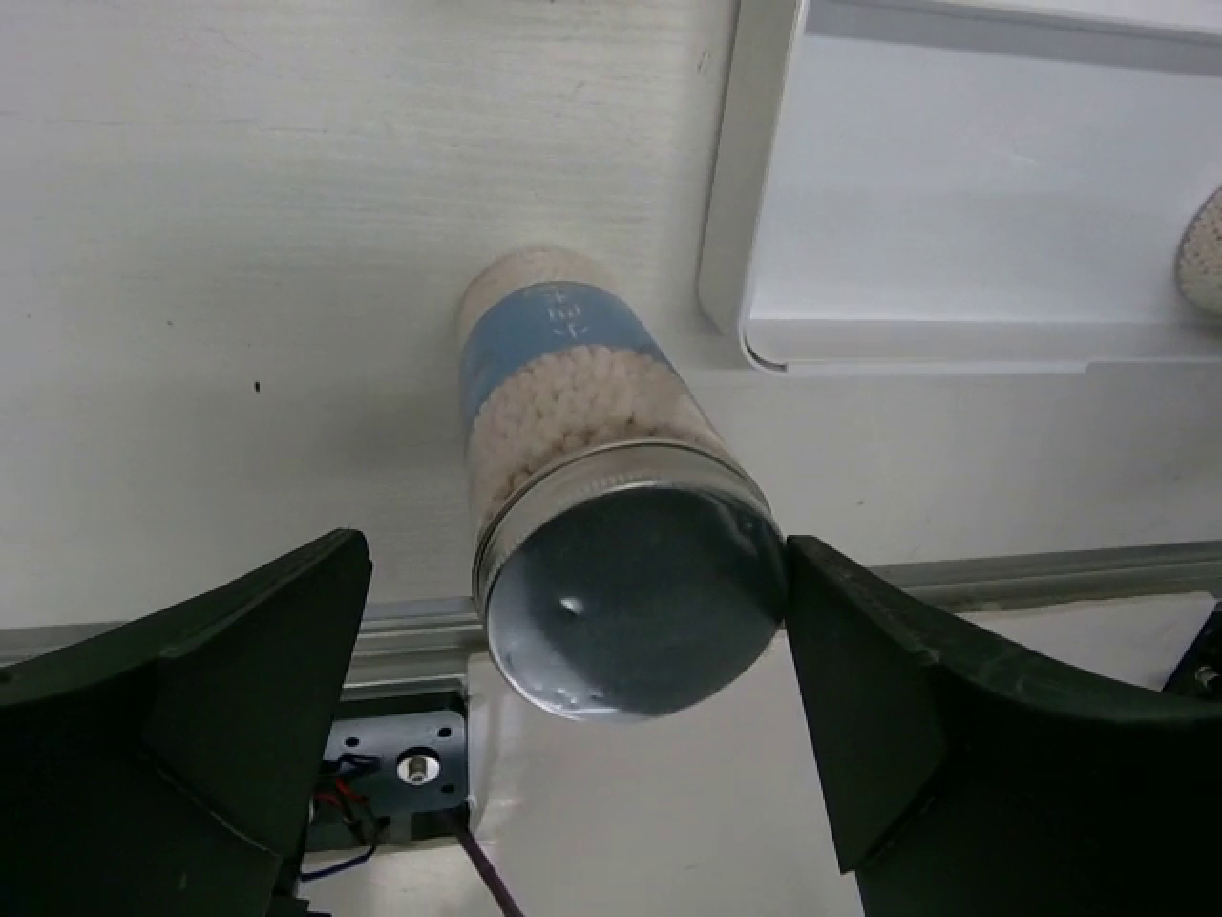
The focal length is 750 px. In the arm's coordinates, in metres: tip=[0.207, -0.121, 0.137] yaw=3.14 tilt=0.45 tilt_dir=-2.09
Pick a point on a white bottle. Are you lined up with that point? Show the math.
White bottle: at (611, 554)
Spot straight below the gripper: (569, 550)
Gap right in the picture ≈ 0.004 m
Gap up in the picture ≈ 0.012 m
Picture right, in the arm's axes = (cos(yaw), sin(yaw)) = (cos(3.14), sin(3.14)) = (-1.000, 0.002)
Picture up, in the arm's axes = (-sin(yaw), cos(yaw)) = (-0.002, -1.000)
Move = gap right · picture right + gap up · picture up = 0.004 · (-1.000, 0.002) + 0.012 · (-0.002, -1.000) = (-0.004, -0.012) m
New position = tip + move = (0.207, -0.121) + (-0.004, -0.012) = (0.203, -0.133) m
Length of the move = √((-0.004)² + (-0.012)²) = 0.013 m
Lined up (within 0.02 m)? 0.013 < 0.02, so yes
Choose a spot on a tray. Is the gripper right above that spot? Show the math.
Tray: at (955, 211)
Spot straight below the gripper: (569, 550)
Gap right in the picture ≈ 0.163 m
Gap up in the picture ≈ 0.038 m
Picture right, in the arm's axes = (cos(yaw), sin(yaw)) = (cos(3.14), sin(3.14)) = (-1.000, 0.002)
Picture up, in the arm's axes = (-sin(yaw), cos(yaw)) = (-0.002, -1.000)
Move = gap right · picture right + gap up · picture up = 0.163 · (-1.000, 0.002) + 0.038 · (-0.002, -1.000) = (-0.163, -0.038) m
New position = tip + move = (0.207, -0.121) + (-0.163, -0.038) = (0.044, -0.159) m
Length of the move = √((-0.163)² + (-0.038)²) = 0.167 m
Lined up (within 0.02 m)? 0.167 ≥ 0.02, so no
